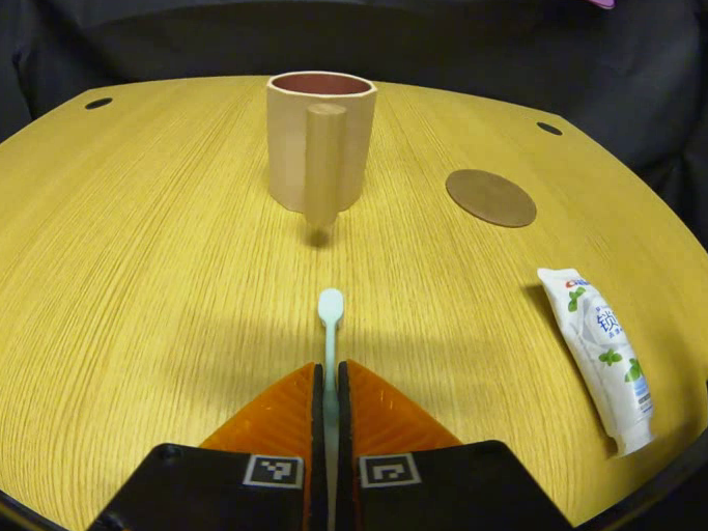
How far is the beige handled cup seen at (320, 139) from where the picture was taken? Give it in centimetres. 15.2 cm
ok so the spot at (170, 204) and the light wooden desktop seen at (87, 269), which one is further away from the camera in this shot The spot at (170, 204)
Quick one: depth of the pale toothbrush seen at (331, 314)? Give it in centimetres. 17.2 cm
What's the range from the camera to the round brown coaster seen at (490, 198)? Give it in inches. 10.8 in
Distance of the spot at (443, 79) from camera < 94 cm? Yes
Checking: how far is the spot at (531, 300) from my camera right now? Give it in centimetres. 20.2 cm
